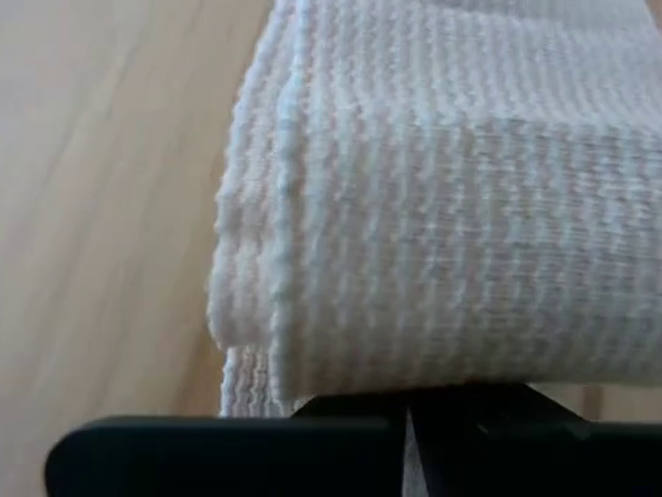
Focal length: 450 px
1. Estimate how far from the lens the spot at pixel x=153, y=308 is.
roughly 9.8cm
2. the depth at the spot at pixel x=207, y=271?
roughly 10.0cm
3. At what distance from the camera does the spot at pixel x=360, y=322 appear?
roughly 6.1cm
4. What's the 3D distance the spot at pixel x=10, y=377 to the spot at pixel x=528, y=147?
roughly 10.7cm
